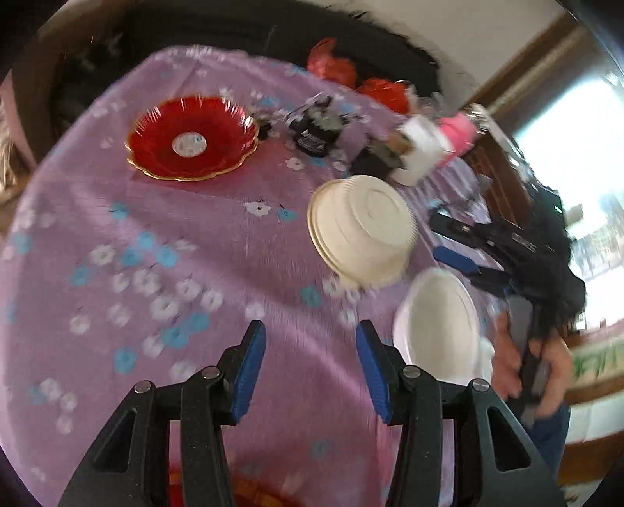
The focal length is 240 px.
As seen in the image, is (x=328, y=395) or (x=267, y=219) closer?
(x=328, y=395)

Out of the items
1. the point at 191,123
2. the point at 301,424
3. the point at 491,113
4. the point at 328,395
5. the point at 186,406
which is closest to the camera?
the point at 186,406

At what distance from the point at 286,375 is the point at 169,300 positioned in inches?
4.98

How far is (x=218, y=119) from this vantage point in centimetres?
26.1

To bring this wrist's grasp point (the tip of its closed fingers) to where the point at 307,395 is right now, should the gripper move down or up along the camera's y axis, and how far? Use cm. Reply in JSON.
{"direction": "down", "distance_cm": 9.1}

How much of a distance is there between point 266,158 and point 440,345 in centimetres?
33.8

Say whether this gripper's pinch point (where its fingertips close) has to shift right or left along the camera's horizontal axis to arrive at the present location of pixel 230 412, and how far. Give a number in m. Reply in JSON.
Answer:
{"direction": "left", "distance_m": 0.024}

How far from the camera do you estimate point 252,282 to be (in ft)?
0.73

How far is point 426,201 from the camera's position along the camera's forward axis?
39.8 cm

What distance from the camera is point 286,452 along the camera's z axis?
0.17m

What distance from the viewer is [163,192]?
8.32 inches

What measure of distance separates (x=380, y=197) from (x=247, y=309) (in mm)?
186

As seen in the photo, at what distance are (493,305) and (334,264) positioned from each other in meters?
0.38

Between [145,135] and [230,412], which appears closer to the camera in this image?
[230,412]

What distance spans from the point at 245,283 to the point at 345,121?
0.26 meters

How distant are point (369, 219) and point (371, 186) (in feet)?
0.16

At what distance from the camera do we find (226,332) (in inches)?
7.79

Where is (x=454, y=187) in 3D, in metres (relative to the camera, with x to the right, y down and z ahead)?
(0.340, -0.180, 0.475)

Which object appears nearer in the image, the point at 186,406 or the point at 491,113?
the point at 186,406

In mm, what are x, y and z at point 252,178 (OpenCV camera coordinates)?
(-70, -100, 263)

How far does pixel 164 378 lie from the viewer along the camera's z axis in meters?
0.16

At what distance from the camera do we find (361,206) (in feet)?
0.80

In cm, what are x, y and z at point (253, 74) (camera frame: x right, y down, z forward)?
(-11.1, -36.2, 34.5)

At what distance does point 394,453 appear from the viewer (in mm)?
207

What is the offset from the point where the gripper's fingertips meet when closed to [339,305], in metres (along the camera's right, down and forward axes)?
(0.030, 0.010, 0.121)

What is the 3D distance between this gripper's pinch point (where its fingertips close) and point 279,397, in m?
0.11

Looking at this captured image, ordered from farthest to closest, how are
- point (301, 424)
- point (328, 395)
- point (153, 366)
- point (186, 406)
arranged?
point (328, 395), point (301, 424), point (153, 366), point (186, 406)
